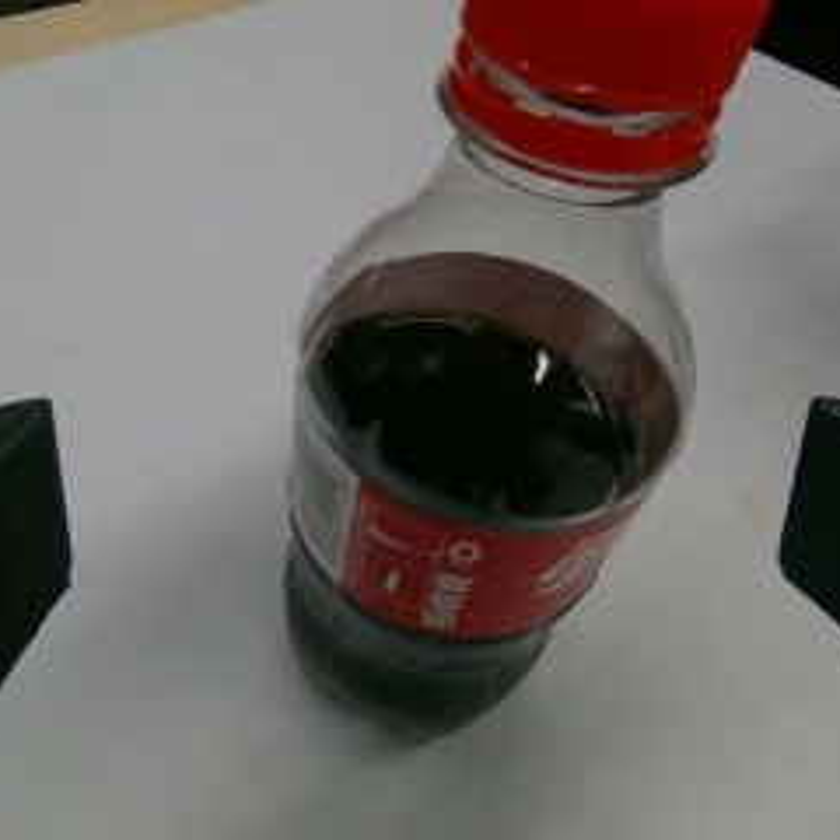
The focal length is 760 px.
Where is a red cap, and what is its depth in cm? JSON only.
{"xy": [607, 61], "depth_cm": 8.3}
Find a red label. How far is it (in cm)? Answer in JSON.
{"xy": [463, 582], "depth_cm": 11.8}
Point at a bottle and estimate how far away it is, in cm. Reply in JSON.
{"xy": [495, 362], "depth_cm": 10.6}
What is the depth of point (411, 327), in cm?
10.9
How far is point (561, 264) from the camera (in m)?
0.105
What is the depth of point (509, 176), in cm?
9.8
